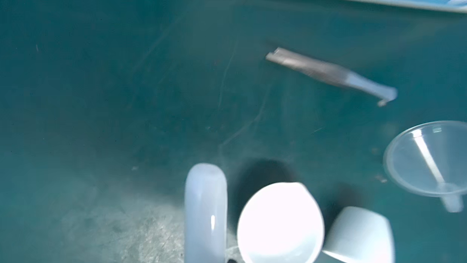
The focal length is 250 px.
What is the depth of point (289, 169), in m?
0.208
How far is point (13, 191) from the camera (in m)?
0.179
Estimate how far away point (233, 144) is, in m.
0.201
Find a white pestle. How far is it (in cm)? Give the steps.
Position in the image: (206, 186)
Edges: (184, 247), (225, 248)
Apparent span = √((225 − 184)² + (248 − 247)²) = 41 px
Actual span ≈ 1.3 cm
Distance from the camera = focal length × actual span / apparent span = 250 × 1.3 / 41 = 7.9 cm
